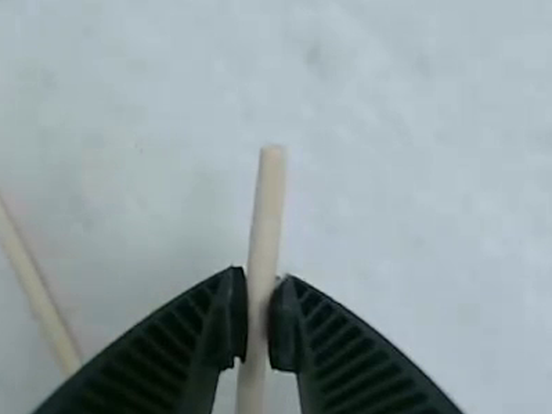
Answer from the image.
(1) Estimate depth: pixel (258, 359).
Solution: 14.3 centimetres
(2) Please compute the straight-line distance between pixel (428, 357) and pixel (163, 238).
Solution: 7.7 centimetres
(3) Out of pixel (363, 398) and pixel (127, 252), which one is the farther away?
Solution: pixel (127, 252)
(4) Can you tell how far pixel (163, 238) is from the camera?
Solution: 17.3 centimetres
